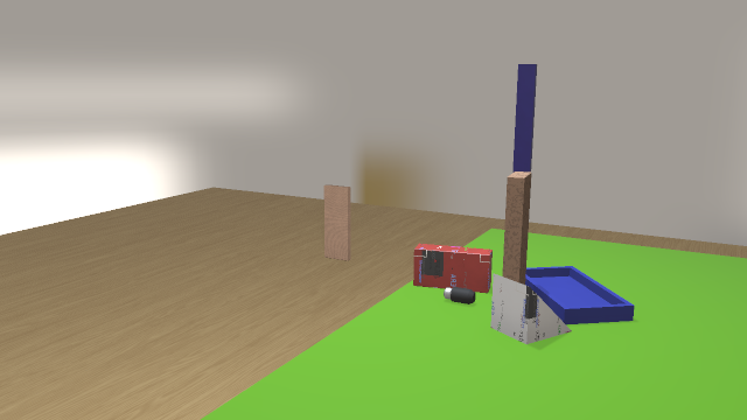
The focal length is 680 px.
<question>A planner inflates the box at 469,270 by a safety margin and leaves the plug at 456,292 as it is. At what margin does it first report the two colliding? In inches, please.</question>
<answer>1.7</answer>
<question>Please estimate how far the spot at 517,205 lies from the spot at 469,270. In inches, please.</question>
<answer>6.4</answer>
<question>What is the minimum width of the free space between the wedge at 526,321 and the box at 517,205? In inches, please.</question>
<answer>1.3</answer>
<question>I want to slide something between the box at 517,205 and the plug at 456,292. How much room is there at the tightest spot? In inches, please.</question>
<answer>1.6</answer>
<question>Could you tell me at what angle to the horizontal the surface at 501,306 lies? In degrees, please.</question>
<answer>90</answer>
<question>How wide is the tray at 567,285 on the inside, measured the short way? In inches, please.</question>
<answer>3.6</answer>
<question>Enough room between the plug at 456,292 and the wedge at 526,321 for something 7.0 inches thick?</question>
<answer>no</answer>
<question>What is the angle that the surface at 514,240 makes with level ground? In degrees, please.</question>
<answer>89</answer>
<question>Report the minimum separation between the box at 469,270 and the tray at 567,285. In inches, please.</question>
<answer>1.9</answer>
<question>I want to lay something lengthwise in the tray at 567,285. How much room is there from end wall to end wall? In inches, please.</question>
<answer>7.4</answer>
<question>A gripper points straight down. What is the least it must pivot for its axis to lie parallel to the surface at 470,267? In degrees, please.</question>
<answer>0</answer>
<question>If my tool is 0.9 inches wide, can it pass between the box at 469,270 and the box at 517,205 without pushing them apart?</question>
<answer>yes</answer>
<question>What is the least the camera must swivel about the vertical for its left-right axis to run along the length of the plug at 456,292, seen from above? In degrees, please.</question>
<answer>27</answer>
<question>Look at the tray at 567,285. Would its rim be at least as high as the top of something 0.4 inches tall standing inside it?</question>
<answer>yes</answer>
